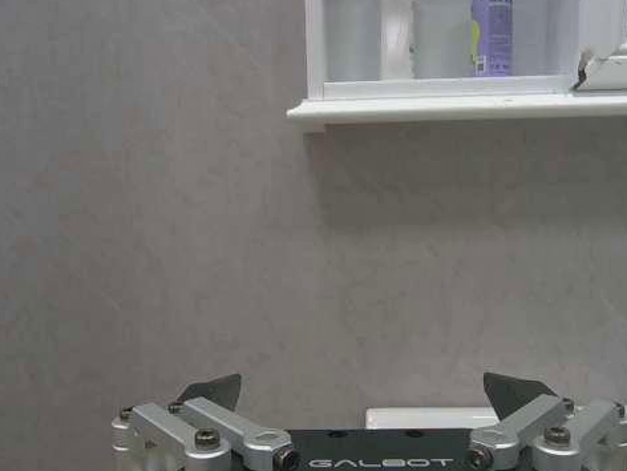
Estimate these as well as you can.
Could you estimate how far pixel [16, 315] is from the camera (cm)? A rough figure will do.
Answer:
73 cm.
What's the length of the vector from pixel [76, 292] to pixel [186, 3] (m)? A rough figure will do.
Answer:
0.40 m.
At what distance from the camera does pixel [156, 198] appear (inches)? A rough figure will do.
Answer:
28 in.
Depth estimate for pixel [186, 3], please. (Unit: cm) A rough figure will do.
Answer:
67 cm.
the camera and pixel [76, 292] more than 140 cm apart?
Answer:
No.
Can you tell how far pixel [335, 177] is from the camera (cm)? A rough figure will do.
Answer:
67 cm.
